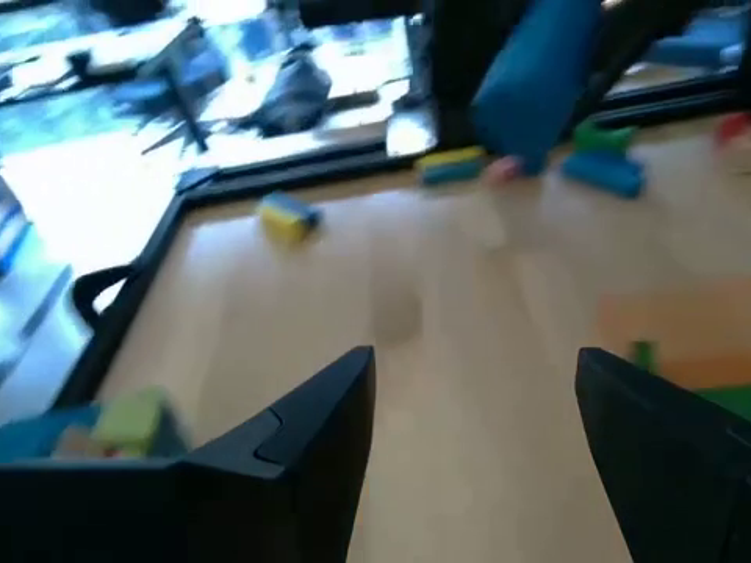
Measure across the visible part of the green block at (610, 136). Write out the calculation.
Real size ≈ 6.7 cm
Edge pixels: (573, 135), (632, 138)
Size in pixels = √((632 - 573)² + (138 - 135)²) = 59 px
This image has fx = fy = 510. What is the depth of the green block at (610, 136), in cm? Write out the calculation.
Distance = focal length · real size / size in pixels = 510 · 6.7 / 59 = 57.9 cm
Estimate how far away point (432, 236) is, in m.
0.528
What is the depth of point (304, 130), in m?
2.936
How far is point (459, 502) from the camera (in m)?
0.314
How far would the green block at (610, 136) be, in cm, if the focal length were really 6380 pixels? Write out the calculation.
Distance = focal length · real size / size in pixels = 6380 · 6.7 / 59 = 724.5 cm
